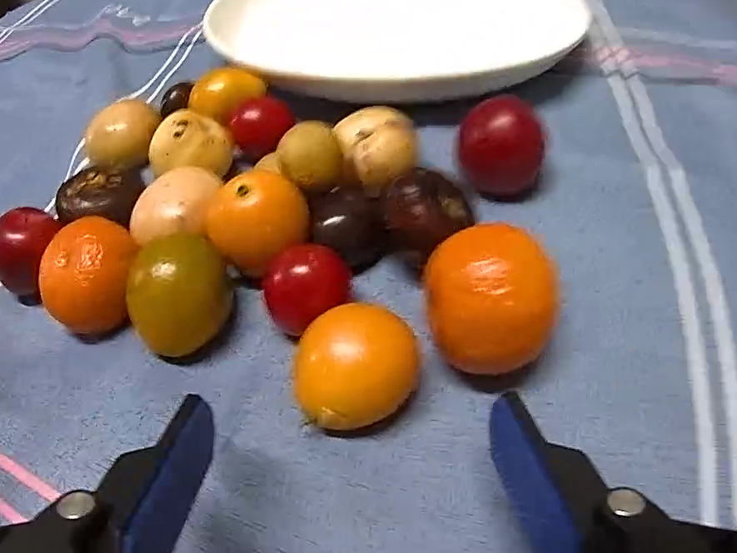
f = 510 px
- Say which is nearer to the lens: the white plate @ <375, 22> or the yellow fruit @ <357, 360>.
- the yellow fruit
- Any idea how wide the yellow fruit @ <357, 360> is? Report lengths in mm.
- approx. 35 mm
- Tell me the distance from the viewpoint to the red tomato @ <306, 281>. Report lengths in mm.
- approx. 160 mm
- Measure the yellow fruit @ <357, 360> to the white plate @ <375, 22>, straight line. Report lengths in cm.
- approx. 27.8 cm
